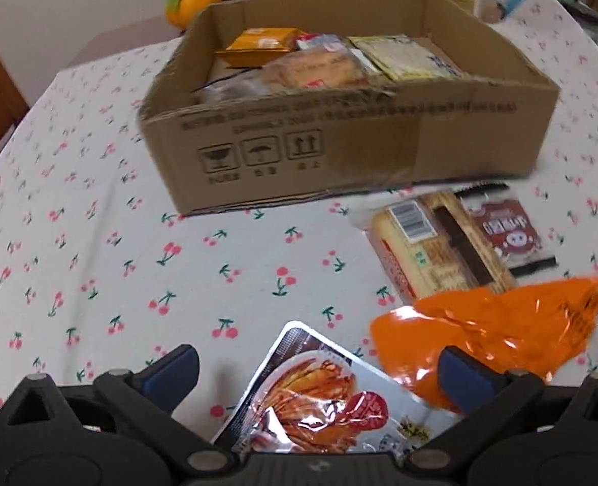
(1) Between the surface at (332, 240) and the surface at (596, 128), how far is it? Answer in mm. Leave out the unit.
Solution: 308
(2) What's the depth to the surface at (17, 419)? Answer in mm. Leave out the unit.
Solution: 64
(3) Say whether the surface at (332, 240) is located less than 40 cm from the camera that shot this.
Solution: Yes
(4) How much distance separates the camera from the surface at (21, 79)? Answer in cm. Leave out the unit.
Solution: 114
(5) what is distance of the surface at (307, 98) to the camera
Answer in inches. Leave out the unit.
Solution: 7
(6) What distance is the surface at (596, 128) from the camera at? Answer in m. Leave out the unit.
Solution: 0.28
